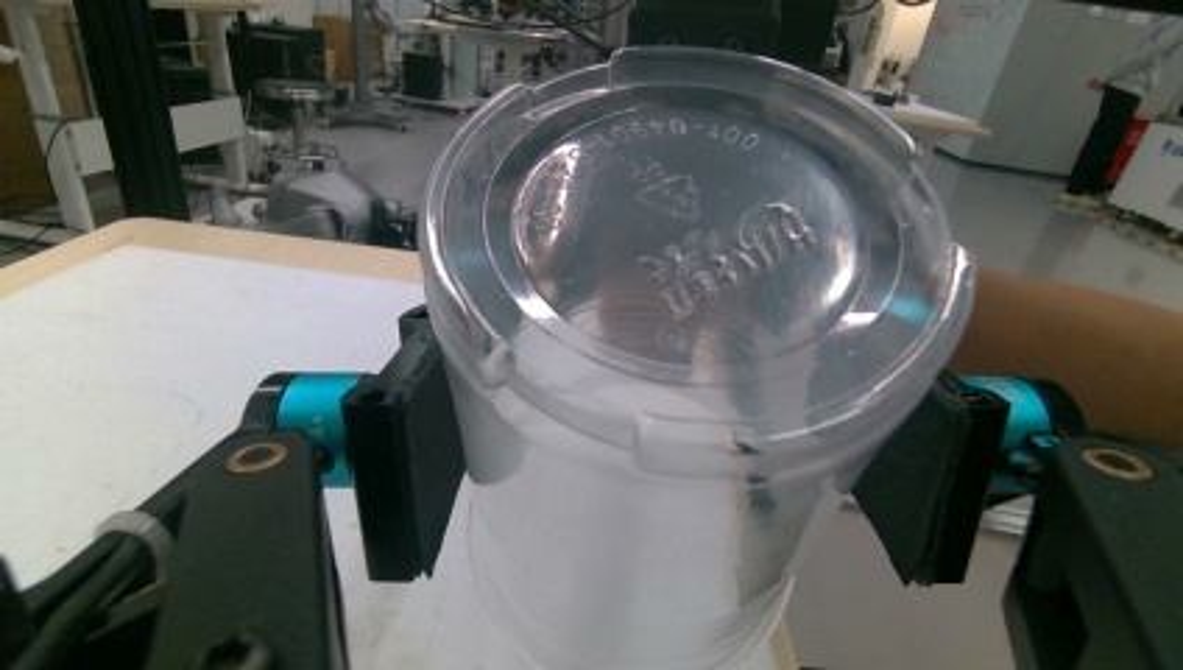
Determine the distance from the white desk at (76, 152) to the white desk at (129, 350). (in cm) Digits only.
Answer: 192.2
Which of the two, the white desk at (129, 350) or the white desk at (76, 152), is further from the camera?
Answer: white desk at (76, 152)
